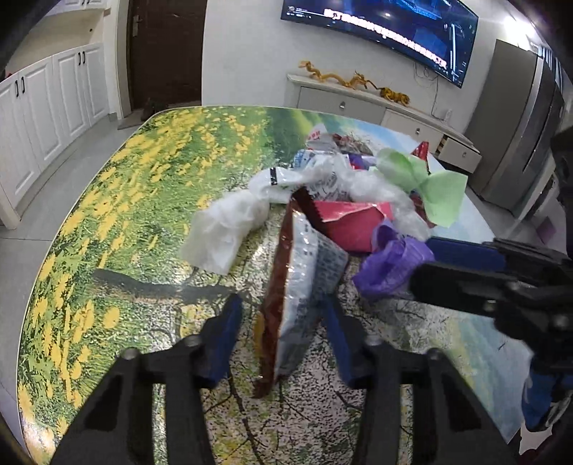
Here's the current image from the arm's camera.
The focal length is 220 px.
[INFO] farther target (the surface at column 261, row 413, the flower-print table near column 117, row 201): the flower-print table near column 117, row 201
[INFO] the TV stand near column 376, row 103 observed depth: 110 cm
[INFO] proximity winner the brown-and-white snack bag near column 296, row 292 vs the surface at column 129, row 113: the brown-and-white snack bag near column 296, row 292
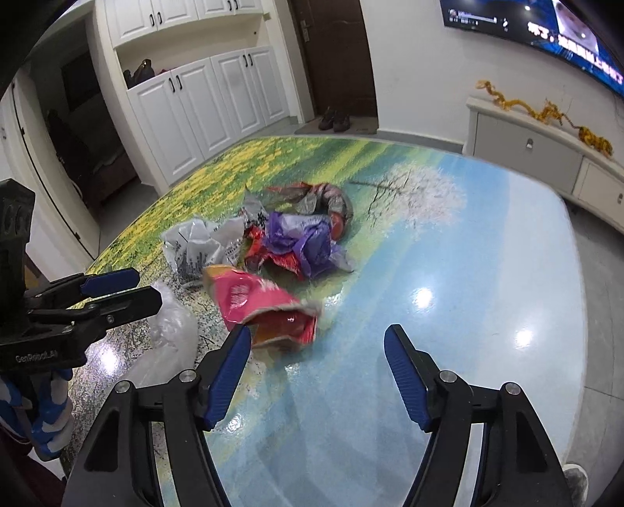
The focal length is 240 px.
[INFO] farther target (the pink snack wrapper near column 265, row 307, the surface at column 306, row 133): the surface at column 306, row 133
[INFO] the surface at column 197, row 372 observed depth: 7 cm
[INFO] proximity winner the surface at column 112, row 247 vs the surface at column 421, row 245: the surface at column 421, row 245
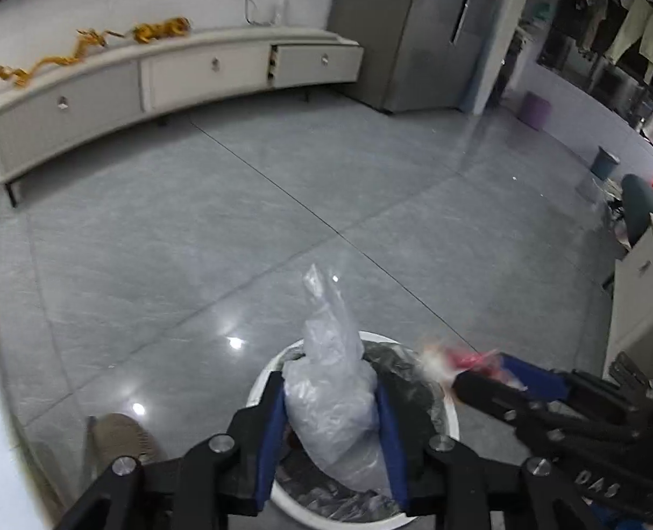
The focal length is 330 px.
[INFO] farther target (the bin near column 436, row 406, the surface at column 326, row 422): the bin near column 436, row 406
[INFO] the bag near column 331, row 389 observed depth: 10 cm
[INFO] proximity winner the surface at column 366, row 199 vs the surface at column 547, row 177: the surface at column 366, row 199
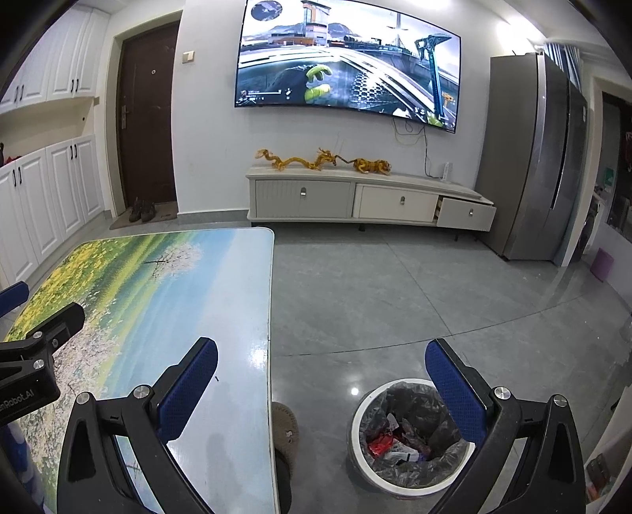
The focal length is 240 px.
[INFO] farther target (the brown slipper near column 286, row 431, the white trash bin near column 411, row 439): the brown slipper
[INFO] the TV cabinet near column 367, row 201 observed depth: 143 cm
[INFO] proximity winner the surface at column 236, row 327 vs the surface at column 379, row 409: the surface at column 236, row 327
